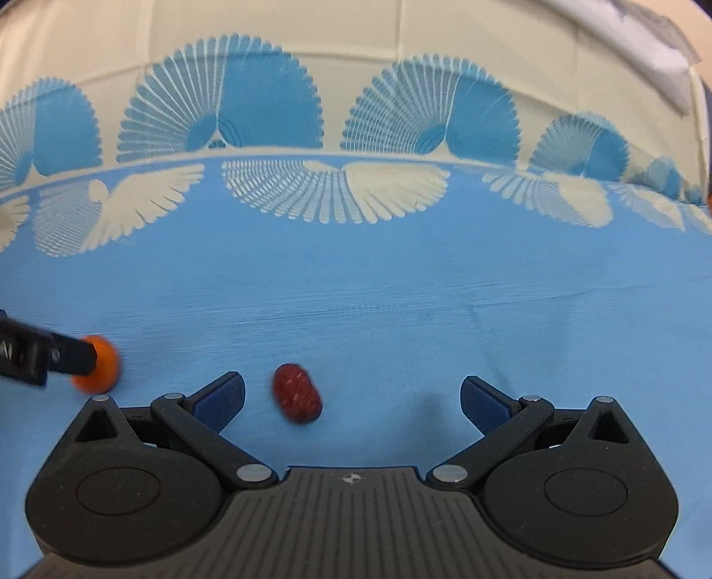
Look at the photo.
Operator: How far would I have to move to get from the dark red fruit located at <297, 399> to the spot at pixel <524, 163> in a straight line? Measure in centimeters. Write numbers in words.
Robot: Fifty centimetres.
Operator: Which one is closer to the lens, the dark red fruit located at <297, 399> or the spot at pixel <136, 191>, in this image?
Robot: The dark red fruit located at <297, 399>.
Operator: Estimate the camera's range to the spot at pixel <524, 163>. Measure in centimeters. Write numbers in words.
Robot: Forty-six centimetres.
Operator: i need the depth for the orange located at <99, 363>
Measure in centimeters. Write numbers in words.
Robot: Fifteen centimetres.
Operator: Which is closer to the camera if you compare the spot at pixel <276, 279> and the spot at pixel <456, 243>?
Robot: The spot at pixel <276, 279>.
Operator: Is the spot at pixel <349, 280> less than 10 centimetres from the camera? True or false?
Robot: False.
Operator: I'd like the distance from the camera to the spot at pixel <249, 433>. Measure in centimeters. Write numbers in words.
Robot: Fifteen centimetres.
